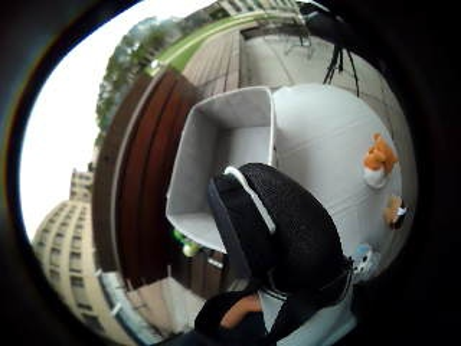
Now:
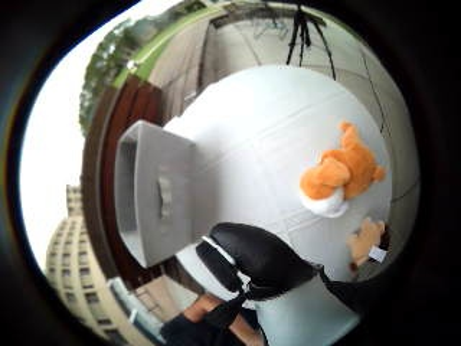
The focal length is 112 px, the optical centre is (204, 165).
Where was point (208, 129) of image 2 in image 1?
[287, 118]
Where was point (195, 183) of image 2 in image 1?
[278, 163]
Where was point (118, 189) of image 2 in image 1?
[182, 162]
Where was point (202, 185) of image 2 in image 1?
[286, 164]
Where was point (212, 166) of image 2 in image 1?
[296, 148]
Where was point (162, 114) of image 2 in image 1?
hidden
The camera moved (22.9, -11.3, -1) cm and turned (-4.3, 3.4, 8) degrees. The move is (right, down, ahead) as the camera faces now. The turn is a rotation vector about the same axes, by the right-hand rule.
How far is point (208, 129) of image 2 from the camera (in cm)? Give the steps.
Same point in image 1: (287, 118)
Lens distortion: too large to triangulate
Estimated depth ≈ 31.9 cm
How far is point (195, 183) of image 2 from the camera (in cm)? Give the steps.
Same point in image 1: (278, 163)
Lens distortion: too large to triangulate
Estimated depth ≈ 32.1 cm
